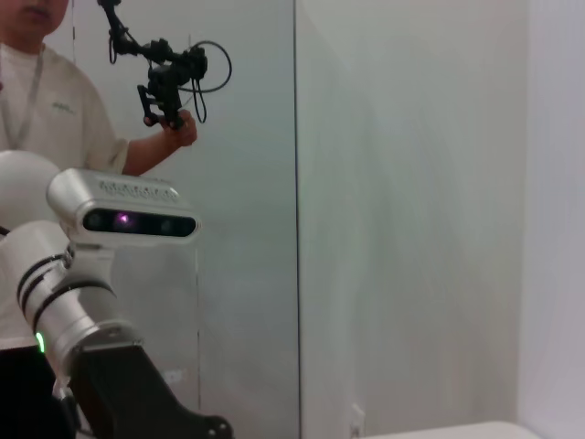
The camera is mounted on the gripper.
camera to the point at (x=75, y=145) distance pls
In cm, please. Leave out the unit.
=> 114.8
Compute the norm of the vector from the point at (x=264, y=199) to the point at (x=279, y=197). In cm, please. Leave out the unit.
=> 4.3
Check whether the distance from the camera to the point at (x=417, y=264) exceeds 140 cm. Answer yes or no.
=> no
